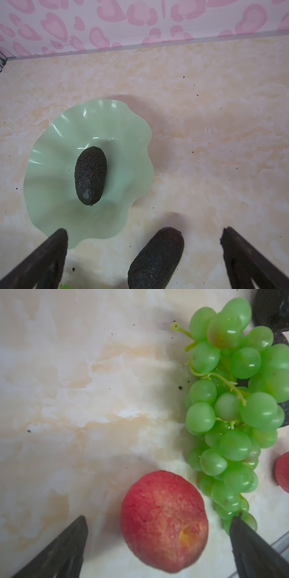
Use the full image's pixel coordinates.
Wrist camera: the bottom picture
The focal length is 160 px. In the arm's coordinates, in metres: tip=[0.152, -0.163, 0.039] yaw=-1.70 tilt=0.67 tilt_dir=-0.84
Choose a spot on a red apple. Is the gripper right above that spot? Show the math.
Red apple: at (164, 521)
Where the gripper would land: (155, 527)
Offset right in the image ≈ 0.000 m
Offset up in the image ≈ 0.007 m
Image right, in the arm's axes = (cos(yaw), sin(yaw)) = (cos(-1.70), sin(-1.70)) = (-0.129, -0.992)
Image up, in the arm's axes = (-sin(yaw), cos(yaw)) = (0.992, -0.129)
Move = offset right × image right + offset up × image up = 0.000 × (-0.129, -0.992) + 0.007 × (0.992, -0.129) = (0.007, -0.001) m
Goal = tip + move = (0.152, -0.163) + (0.007, -0.001) = (0.159, -0.164) m
Distance to move = √(0.007² + (-0.001)²) = 0.007 m
Lined up (within 0.02 m)? 0.007 < 0.02, so yes
